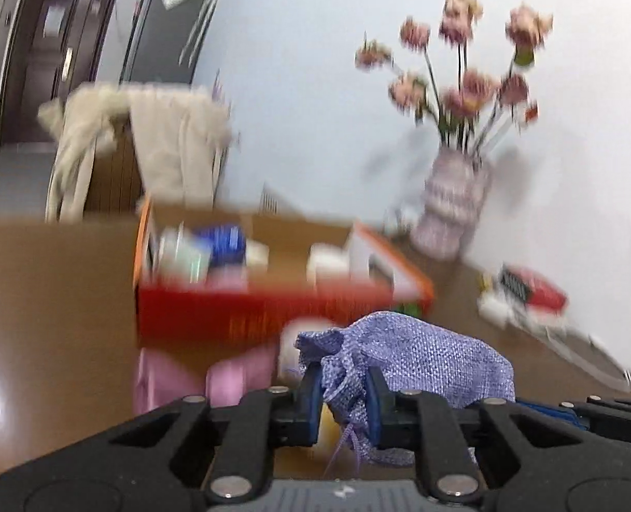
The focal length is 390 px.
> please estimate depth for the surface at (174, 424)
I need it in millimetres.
80mm
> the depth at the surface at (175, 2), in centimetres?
228.4cm
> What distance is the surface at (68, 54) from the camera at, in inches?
127.0in
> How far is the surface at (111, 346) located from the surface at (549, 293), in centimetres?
66.8cm
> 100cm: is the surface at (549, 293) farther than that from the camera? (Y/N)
N
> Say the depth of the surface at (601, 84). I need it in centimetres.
55.6cm
